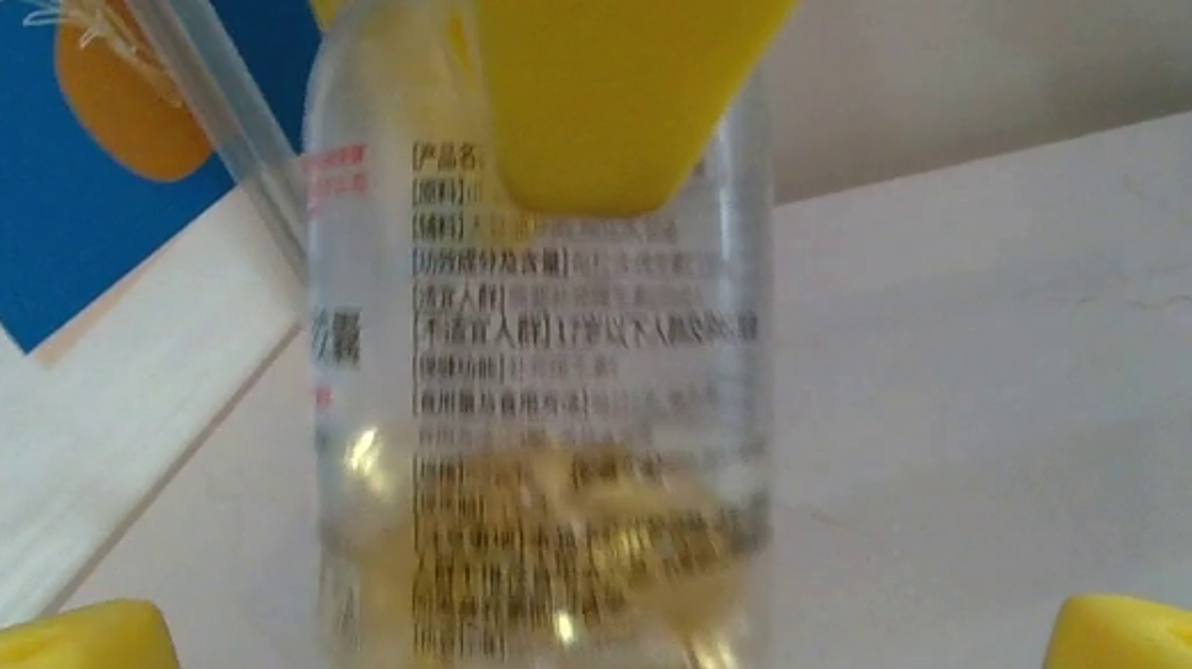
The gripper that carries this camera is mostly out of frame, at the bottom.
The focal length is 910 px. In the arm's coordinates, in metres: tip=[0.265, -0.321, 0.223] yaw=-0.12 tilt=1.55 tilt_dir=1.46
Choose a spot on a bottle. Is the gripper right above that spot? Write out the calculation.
Bottle: pixel (542, 386)
Spot straight below the gripper: (607, 645)
Error right in the image ≈ 0.007 m (measured parallel to the ground, though from here the point appears left of the landing spot)
Error up in the image ≈ -0.002 m
Image right, in the arm's axes = (cos(yaw), sin(yaw)) = (cos(-0.12), sin(-0.12)) = (0.993, -0.120)
Image up, in the arm's axes = (-sin(yaw), cos(yaw)) = (0.120, 0.993)
Move = error right × image right + error up × image up = 0.007 × (0.993, -0.120) + (-0.002) × (0.120, 0.993) = (0.007, -0.003) m
Goal = tip + move = (0.265, -0.321) + (0.007, -0.003) = (0.272, -0.324) m
Distance to move = √(0.007² + (-0.003)²) = 0.008 m
Lined up (within 0.02 m)? 0.008 < 0.02, so yes
